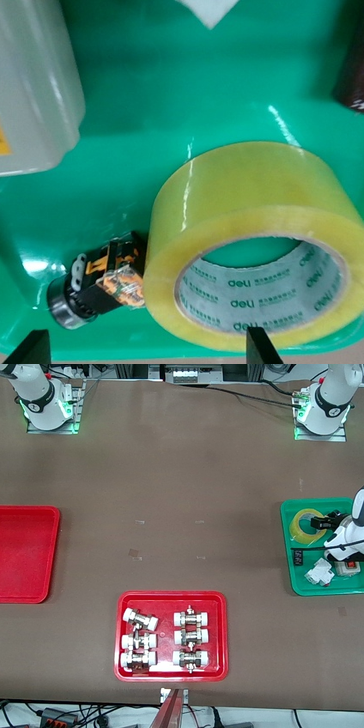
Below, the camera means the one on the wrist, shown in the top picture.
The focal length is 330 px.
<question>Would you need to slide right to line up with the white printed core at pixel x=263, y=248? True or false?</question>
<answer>true</answer>
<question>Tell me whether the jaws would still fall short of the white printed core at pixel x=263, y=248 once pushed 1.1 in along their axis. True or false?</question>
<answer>true</answer>
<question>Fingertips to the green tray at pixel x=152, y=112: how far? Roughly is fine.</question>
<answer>About 4 in.</answer>
